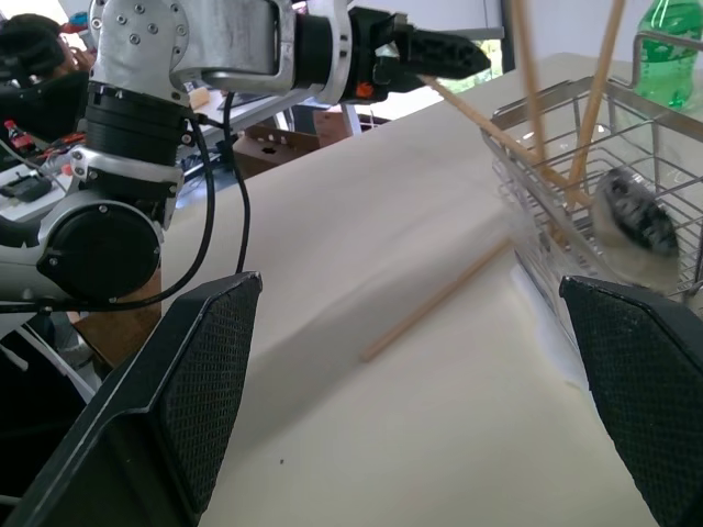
Question: Tell me which of the point at 687,447 and the point at 599,320 sits nearer to the lens. Reply in plain English.
Answer: I'd say the point at 687,447.

Question: Depth ordering question: the point at 435,57 in front of the point at 657,491 relative to the camera? (yes/no)
Answer: No

Question: Compute the norm of the vector from the point at 85,239 to the point at 435,57. I need it in cm. Reply in plain English.
Answer: Straight line: 25.0 cm.

Question: What's the distance from my viewpoint to the point at 144,198 (cm)? Reply in plain English.
Answer: Depth: 27.6 cm.

Question: Let me know the depth of the point at 85,239. I need it in cm. Reply in plain English.
Answer: Maybe 24.9 cm.

